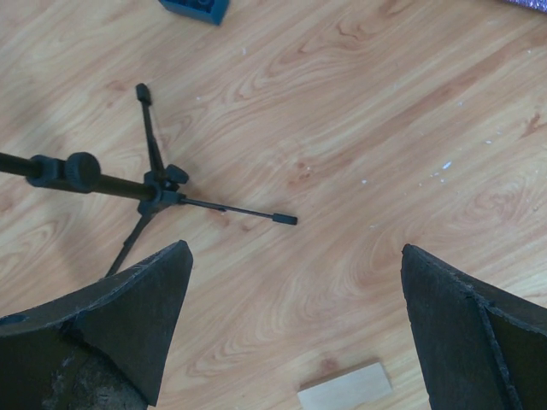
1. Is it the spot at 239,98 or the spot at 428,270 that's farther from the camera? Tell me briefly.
The spot at 239,98 is the more distant one.
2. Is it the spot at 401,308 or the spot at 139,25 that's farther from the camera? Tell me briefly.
The spot at 139,25 is the more distant one.
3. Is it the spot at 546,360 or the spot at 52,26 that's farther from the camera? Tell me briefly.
The spot at 52,26 is the more distant one.
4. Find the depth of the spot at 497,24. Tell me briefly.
About 0.301 meters from the camera.
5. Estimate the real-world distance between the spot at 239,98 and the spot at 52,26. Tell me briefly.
About 0.251 meters, straight-line.
